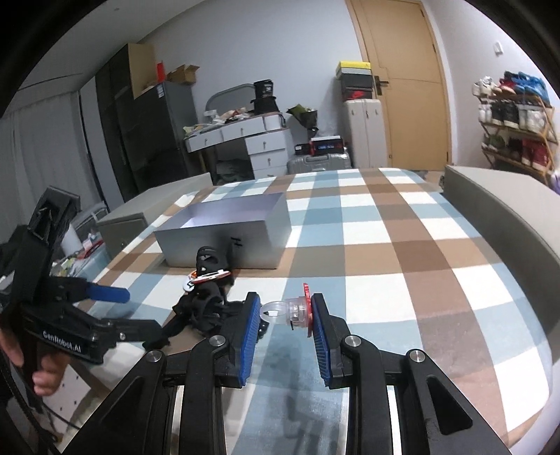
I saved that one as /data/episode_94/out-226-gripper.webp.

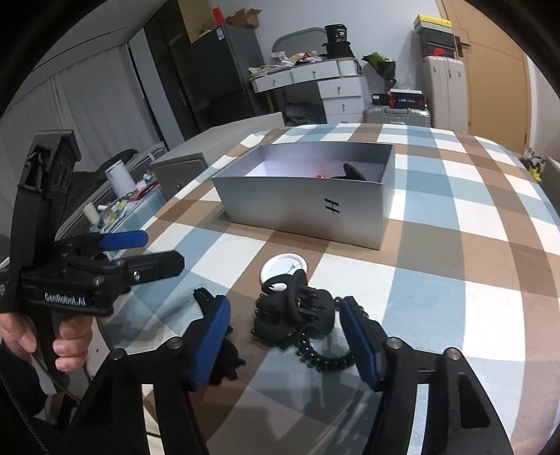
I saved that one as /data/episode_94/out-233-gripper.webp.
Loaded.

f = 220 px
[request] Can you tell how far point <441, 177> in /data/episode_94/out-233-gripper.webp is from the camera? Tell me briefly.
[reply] Approximately 23.3 cm.
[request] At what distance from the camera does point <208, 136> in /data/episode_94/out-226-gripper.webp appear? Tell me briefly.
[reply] Depth: 169.1 cm.
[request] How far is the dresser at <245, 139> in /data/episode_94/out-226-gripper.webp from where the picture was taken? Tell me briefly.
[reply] 166.6 cm from the camera.
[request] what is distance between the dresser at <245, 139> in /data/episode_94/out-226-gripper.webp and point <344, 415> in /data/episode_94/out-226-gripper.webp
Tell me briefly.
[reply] It comes to 189.0 cm.
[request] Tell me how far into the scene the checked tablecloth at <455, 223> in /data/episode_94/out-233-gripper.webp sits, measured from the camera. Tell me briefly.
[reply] It's 16.9 cm away.
